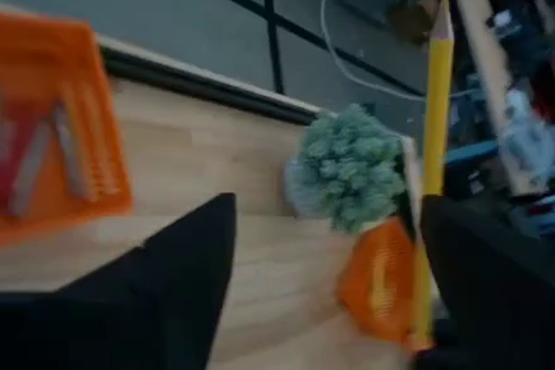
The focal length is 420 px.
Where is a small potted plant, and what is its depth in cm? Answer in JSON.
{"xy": [343, 178], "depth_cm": 45.4}
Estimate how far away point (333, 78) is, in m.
2.50
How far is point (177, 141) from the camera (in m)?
0.43
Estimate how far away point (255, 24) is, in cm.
202.2
